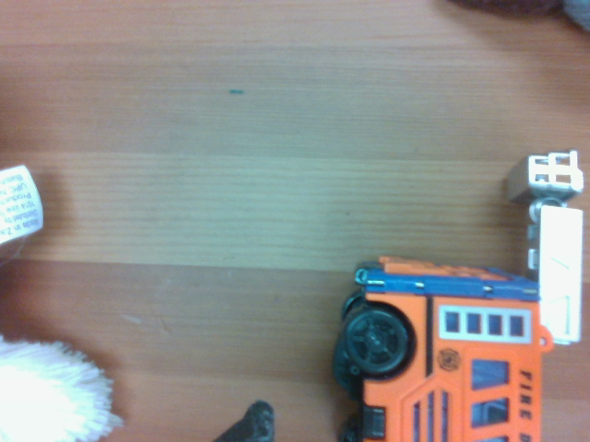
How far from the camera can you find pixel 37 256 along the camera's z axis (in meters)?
0.222

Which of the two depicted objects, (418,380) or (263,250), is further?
(263,250)

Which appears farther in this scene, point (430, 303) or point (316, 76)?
point (316, 76)

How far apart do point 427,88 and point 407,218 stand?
0.164 feet

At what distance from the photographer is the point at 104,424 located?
0.207 metres

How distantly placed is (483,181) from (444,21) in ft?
0.206

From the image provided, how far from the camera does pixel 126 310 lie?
218 millimetres

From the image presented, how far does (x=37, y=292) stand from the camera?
22.1 cm

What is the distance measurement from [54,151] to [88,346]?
0.078 m

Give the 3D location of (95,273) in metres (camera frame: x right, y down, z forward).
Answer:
(-0.078, 0.023, 0.220)

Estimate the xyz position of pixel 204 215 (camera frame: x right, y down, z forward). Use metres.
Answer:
(-0.036, 0.000, 0.217)

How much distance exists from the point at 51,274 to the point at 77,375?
42mm

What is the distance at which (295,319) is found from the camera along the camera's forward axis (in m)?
0.213

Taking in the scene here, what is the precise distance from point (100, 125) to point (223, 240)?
0.220 feet

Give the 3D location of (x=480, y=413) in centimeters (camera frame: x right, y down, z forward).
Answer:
(5.1, 5.5, 15.7)

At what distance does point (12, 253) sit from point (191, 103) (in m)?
0.091

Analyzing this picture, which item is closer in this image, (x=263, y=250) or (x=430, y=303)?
(x=430, y=303)

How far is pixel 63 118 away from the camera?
0.223 metres

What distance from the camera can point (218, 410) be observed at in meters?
0.214

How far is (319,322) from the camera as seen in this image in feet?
0.697

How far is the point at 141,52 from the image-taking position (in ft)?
0.728
